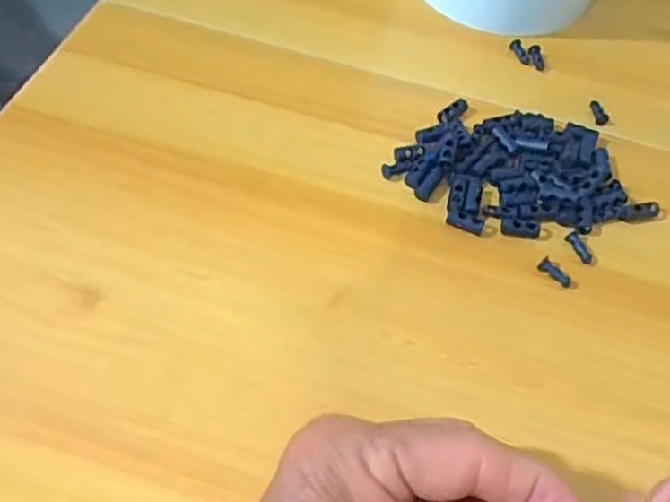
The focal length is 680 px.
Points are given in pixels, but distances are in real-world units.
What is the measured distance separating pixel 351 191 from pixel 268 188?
0.04m

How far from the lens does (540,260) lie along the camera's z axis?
31.2cm

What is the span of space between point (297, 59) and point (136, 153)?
0.340 ft

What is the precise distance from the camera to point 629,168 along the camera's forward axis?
1.149 feet

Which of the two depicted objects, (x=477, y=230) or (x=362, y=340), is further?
(x=477, y=230)

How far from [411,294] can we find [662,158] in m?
0.17

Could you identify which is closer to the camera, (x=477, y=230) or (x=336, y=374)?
(x=336, y=374)

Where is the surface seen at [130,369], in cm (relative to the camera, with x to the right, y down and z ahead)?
(-8.1, 4.7, 27.3)

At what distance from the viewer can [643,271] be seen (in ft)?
1.03

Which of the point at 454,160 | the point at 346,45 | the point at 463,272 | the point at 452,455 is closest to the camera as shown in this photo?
the point at 452,455

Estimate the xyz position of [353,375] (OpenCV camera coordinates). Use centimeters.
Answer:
(0.8, 5.1, 27.9)

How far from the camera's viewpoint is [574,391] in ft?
0.92

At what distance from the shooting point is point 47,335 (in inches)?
10.91

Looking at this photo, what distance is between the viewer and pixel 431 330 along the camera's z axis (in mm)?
291

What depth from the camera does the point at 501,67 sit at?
1.282ft

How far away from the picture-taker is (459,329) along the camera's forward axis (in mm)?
292

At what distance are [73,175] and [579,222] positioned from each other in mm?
243

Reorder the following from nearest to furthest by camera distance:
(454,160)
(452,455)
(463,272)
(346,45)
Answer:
(452,455) → (463,272) → (454,160) → (346,45)

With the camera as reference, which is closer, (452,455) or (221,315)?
(452,455)

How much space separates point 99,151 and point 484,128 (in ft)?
0.64

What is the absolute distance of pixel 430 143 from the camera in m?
0.35

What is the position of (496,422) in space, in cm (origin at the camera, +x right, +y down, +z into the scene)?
(6.4, 6.9, 27.0)

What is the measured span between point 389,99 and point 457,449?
0.23 metres
